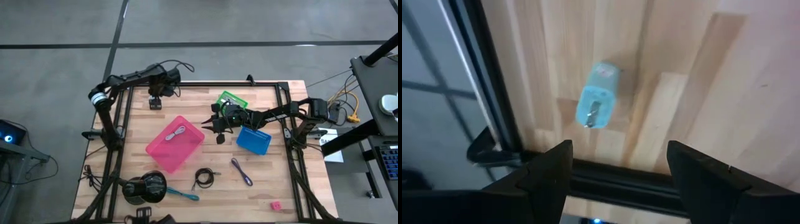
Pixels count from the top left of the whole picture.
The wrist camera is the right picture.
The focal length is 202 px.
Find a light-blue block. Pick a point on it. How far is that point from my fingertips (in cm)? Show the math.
Where the fingertips would meet: at (621, 149), depth ≈ 11.0 cm
Light-blue block: at (598, 96), depth ≈ 16.2 cm
Ahead = object depth - fingertip depth = 16.2 - 11.0 = 5.2 cm
Right of the fingertips ≈ -1.4 cm
Down from the fingertips ≈ -3.3 cm
Total distance = √(ahead² + right² + down²) = √(5.2² + (-1.4)² + (-3.3)²) = 6.3 cm
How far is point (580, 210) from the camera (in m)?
0.373
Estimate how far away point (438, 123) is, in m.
1.636
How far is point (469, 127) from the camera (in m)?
1.602
